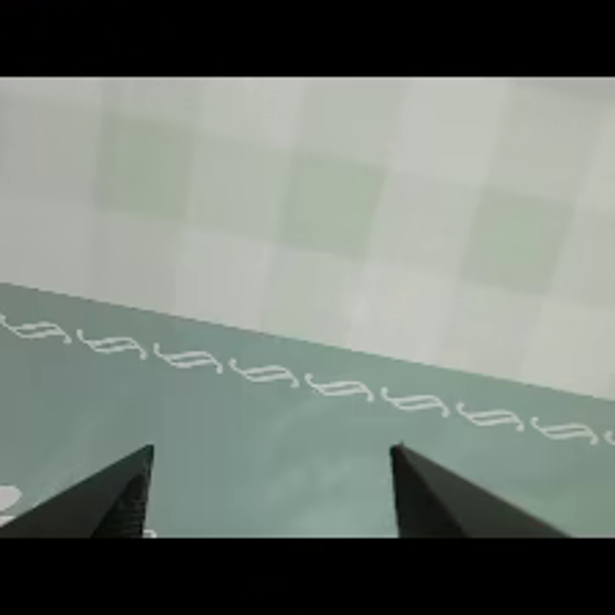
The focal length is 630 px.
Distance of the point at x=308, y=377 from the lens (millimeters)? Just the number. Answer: 283
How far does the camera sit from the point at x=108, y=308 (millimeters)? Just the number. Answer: 276
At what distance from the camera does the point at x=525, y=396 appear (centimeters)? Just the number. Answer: 28.5
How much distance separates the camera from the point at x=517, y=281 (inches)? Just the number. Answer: 10.6
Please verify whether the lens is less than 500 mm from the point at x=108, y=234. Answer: Yes
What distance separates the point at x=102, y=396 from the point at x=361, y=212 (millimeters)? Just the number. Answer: 141
